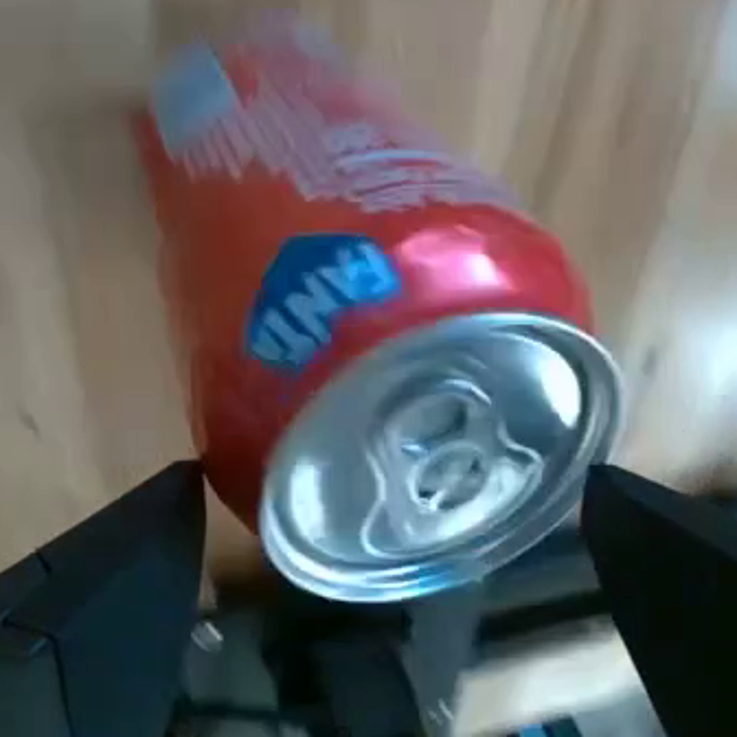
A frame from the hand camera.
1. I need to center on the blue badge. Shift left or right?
Left.
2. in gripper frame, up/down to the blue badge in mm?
34 mm up.
